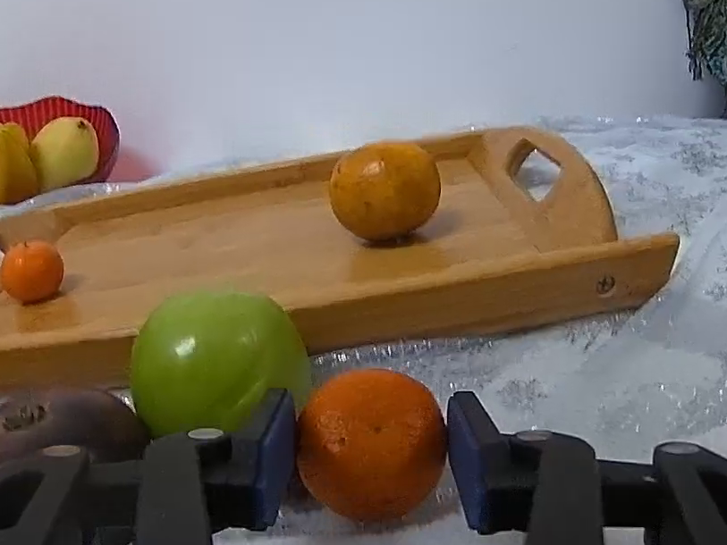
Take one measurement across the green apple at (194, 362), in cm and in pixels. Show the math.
Real span ≈ 5.5 cm
Endpoints: (130, 367), (308, 354)
Span in the image = sqrt((308 - 130)^2 + (367 - 354)^2) = 178 px
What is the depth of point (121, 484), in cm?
9.1
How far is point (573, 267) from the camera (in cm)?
23.2
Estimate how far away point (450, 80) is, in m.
0.783
